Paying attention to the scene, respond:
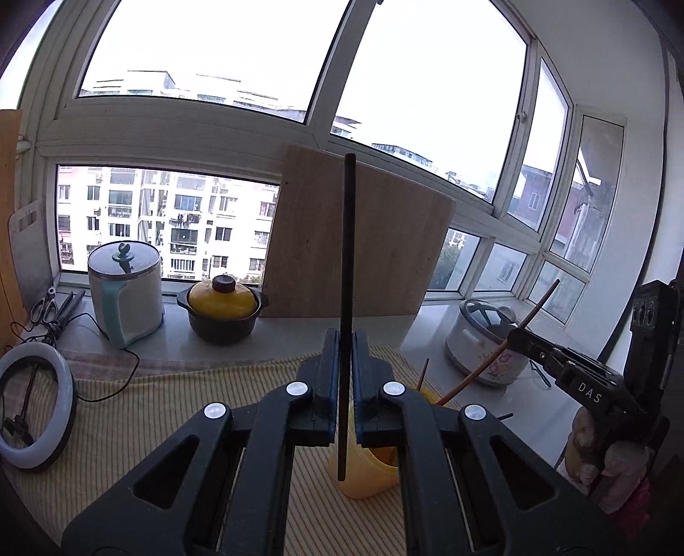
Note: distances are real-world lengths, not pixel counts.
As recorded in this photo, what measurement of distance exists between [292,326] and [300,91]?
0.569 metres

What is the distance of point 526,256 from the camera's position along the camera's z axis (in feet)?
5.151

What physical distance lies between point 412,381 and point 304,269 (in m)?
0.368

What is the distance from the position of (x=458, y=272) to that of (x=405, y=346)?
2.047 feet

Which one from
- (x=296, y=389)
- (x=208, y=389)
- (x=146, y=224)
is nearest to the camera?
(x=296, y=389)

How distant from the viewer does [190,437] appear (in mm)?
52

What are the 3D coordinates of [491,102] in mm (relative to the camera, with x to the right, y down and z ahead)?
(627, -706, 813)

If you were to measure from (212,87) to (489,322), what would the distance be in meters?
0.887

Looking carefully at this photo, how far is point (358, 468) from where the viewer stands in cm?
23.6

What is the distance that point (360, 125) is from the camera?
0.647 meters

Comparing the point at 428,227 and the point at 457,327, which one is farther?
the point at 428,227

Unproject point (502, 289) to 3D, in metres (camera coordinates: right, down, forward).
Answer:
(1.094, 0.129, 1.566)

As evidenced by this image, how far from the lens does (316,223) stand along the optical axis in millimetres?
603

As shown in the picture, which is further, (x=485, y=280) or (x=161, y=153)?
(x=485, y=280)

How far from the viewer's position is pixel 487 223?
0.975m

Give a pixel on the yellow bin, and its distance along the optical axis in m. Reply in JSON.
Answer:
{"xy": [367, 481], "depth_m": 0.230}

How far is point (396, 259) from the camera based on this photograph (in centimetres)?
76.3

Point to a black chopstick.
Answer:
[347,273]

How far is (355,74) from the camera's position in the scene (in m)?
0.558
